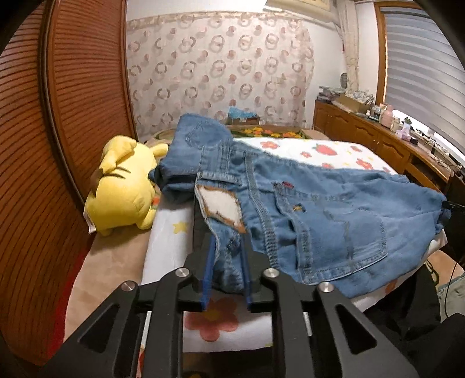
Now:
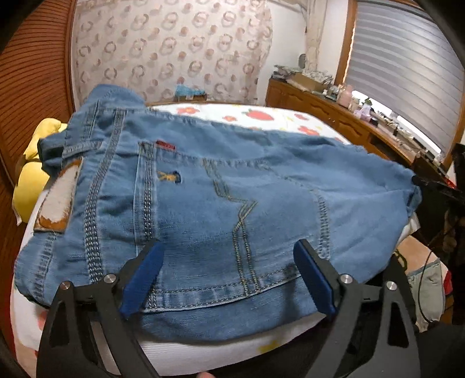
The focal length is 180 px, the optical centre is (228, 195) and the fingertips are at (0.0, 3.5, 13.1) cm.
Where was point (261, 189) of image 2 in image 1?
[349, 215]
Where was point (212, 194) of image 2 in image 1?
[325, 218]
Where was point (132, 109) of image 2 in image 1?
[256, 153]
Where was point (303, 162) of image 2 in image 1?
[366, 195]
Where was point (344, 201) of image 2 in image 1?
[393, 222]
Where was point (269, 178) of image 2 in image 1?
[349, 208]
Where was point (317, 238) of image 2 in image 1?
[380, 244]
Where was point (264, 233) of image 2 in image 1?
[356, 239]
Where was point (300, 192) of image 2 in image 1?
[369, 217]
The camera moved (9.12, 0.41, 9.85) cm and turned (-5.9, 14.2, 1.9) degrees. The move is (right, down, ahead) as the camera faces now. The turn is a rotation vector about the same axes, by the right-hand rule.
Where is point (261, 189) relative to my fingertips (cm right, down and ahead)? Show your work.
Same point in image 1: (349, 215)
Lens distortion: too large to triangulate
Depth by eye ≈ 17.3 cm
Right of the camera = (x - centre x) × depth / focal length = (261 - 228) × 17.3 / 180 = 3.2 cm
Down from the camera = (y - centre y) × depth / focal length = (189 - 195) × 17.3 / 180 = -0.6 cm
Offset = (right, down, depth) - fingertips = (3.2, -0.6, 17.3) - (0.0, 3.5, 13.1) = (3.2, -4.1, 4.2) cm
Between the fingers? no
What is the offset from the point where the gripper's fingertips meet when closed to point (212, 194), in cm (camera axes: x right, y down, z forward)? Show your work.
Same point in image 1: (325, 218)
Lens distortion: too large to triangulate
Depth by eye ≈ 15.6 cm
Right of the camera = (x - centre x) × depth / focal length = (212 - 228) × 15.6 / 180 = -1.4 cm
Down from the camera = (y - centre y) × depth / focal length = (194 - 195) × 15.6 / 180 = -0.1 cm
Offset = (right, down, depth) - fingertips = (-1.4, -0.1, 15.6) - (0.0, 3.5, 13.1) = (-1.4, -3.6, 2.5) cm
Between the fingers? no
